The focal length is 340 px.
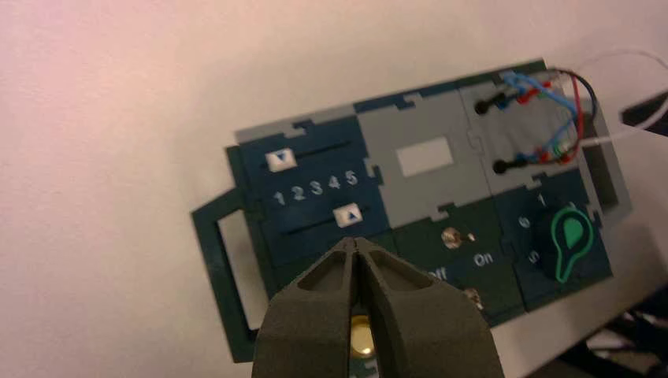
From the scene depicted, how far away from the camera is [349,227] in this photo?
10.99 inches

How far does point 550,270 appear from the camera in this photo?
0.967 feet

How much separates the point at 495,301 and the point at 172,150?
13.10 inches

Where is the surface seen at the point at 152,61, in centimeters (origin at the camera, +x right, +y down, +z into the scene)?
(-17.7, -12.6, 33.1)

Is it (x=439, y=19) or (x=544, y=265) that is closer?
(x=544, y=265)

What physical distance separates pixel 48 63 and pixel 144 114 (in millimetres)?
93

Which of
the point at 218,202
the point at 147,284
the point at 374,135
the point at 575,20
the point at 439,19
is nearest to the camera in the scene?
the point at 218,202

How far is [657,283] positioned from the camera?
0.42 m

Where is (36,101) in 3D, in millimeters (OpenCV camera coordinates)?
(-271, -82, 309)

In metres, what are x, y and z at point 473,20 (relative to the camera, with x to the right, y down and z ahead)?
(0.164, -0.200, 0.397)

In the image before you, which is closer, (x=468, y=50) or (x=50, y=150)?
(x=50, y=150)

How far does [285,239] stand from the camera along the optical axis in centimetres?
26.8

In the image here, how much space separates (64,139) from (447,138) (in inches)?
13.82

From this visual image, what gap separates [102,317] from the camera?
31.1cm

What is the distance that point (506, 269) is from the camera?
0.30 m

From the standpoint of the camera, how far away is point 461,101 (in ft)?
1.01

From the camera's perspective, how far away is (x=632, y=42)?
0.44 meters

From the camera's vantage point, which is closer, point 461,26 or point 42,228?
point 42,228

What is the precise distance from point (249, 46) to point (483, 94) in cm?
23.5

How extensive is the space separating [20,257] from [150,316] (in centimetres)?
12.2

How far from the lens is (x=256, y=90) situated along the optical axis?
347 millimetres

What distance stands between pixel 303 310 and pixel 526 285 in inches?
11.58

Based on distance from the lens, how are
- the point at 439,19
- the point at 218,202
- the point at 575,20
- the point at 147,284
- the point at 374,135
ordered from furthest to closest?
the point at 575,20
the point at 439,19
the point at 147,284
the point at 374,135
the point at 218,202
